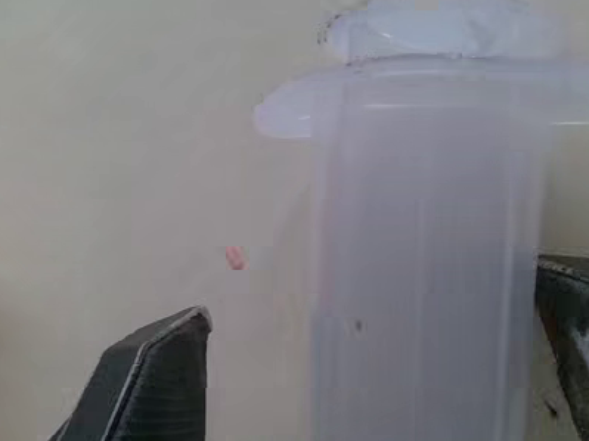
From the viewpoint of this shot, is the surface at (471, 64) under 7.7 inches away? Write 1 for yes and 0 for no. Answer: 1
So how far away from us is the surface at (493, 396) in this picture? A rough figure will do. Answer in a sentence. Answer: The distance from the camera to the surface at (493, 396) is 3 inches.
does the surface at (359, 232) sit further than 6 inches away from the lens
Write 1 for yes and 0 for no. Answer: 0
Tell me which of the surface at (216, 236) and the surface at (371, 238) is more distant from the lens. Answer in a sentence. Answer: Checking the surface at (216, 236) against the surface at (371, 238), the farther from the camera turns out to be the surface at (216, 236).
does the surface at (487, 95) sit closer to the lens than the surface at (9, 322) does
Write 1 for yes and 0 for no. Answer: 1
